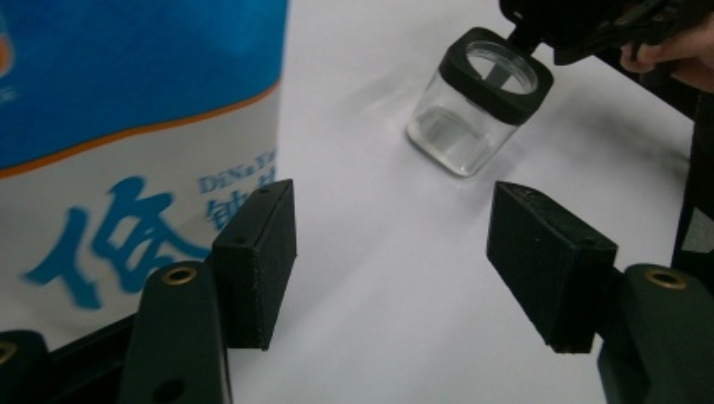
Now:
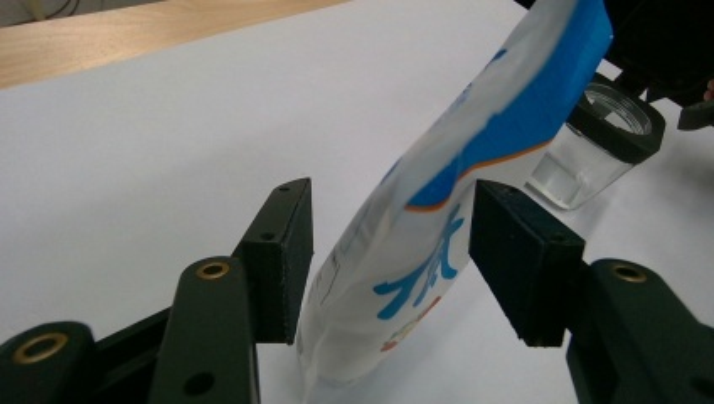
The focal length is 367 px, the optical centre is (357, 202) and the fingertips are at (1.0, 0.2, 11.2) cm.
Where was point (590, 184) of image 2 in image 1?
[492, 148]
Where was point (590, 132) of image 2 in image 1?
[472, 95]
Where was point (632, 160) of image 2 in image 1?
[514, 122]
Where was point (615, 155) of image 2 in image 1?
[498, 118]
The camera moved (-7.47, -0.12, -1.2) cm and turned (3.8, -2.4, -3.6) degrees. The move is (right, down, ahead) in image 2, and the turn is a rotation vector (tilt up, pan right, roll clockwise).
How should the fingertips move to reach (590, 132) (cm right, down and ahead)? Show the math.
Match in image 1: (472, 95)
Lens distortion: small
With the camera's turn undone = (472, 95) rotated by (-3.8, 2.4, 3.6) degrees = (493, 127)
Shift in x = 493 - 590 = -97 px
Pixels from centre = 493 - 357 = 136 px
Depth = (focal length · move right - pixels from centre · move ahead) / shift = (367 · (-7.47) - 136 · (-1.2)) / (-97) = (-2741.49 - (-163.2)) / (-97) = -2578.29 / (-97) = 26.6 cm
Right of the camera ≈ 17.1 cm
Down from the camera ≈ -5.1 cm
From the fingertips = (right, down, depth) - fingertips = (17.1, -5.1, 26.6) - (1.0, 0.2, 11.2) = (16.1, -5.3, 15.4) cm
If I closed now, would that point be between the fingertips? no
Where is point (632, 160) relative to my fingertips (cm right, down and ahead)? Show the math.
Match in image 1: (514, 122)
Lens distortion: small
With the camera's turn undone = (514, 122) rotated by (-3.8, 2.4, 3.6) degrees = (535, 156)
Shift in x = 535 - 632 = -97 px
Pixels from centre = 535 - 357 = 178 px
Depth = (focal length · move right - pixels from centre · move ahead) / shift = (367 · (-7.47) - 178 · (-1.2)) / (-97) = (-2741.49 - (-213.6)) / (-97) = -2527.89 / (-97) = 26.1 cm
Right of the camera ≈ 19.8 cm
Down from the camera ≈ -3.0 cm
From the fingertips = (right, down, depth) - fingertips = (19.8, -3.0, 26.1) - (1.0, 0.2, 11.2) = (18.8, -3.2, 14.9) cm
If I closed now, would that point be between the fingertips? no
